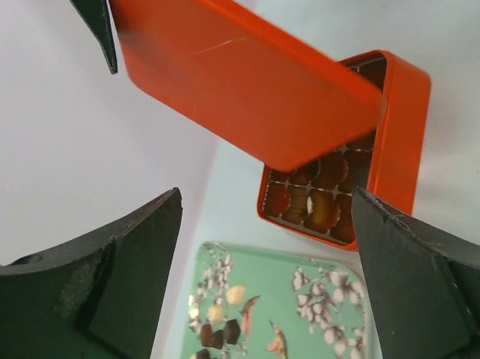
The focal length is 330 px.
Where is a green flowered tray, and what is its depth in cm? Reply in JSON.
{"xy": [262, 304], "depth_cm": 45.8}
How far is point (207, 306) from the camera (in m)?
0.60
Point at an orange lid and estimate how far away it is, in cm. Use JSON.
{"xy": [237, 75], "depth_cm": 22.2}
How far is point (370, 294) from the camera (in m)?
0.12
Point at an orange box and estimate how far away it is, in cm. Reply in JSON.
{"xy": [290, 104], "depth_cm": 23.1}
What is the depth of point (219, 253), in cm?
61.4
